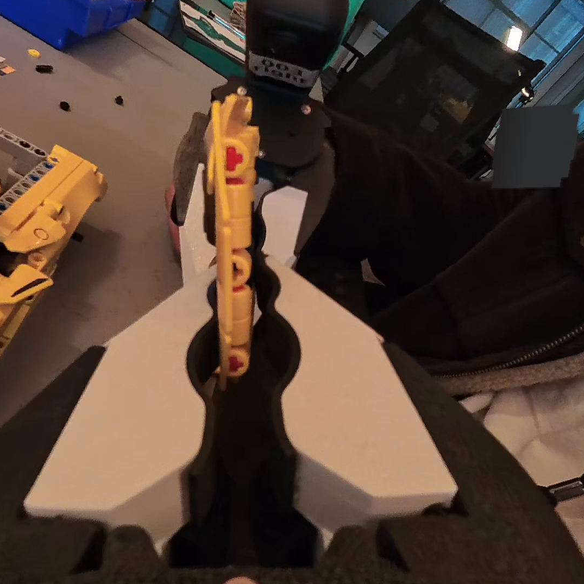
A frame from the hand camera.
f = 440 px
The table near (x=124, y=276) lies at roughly 25.9 centimeters from the camera.
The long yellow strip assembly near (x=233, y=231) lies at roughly 9.7 centimeters from the camera.
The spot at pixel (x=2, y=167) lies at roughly 24.0 centimeters from the camera.
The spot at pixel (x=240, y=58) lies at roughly 83.4 centimeters from the camera.
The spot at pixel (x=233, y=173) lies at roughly 10.0 centimeters from the camera.
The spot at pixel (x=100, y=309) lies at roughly 23.0 centimeters from the camera.
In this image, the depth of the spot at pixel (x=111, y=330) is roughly 22.5 centimeters.
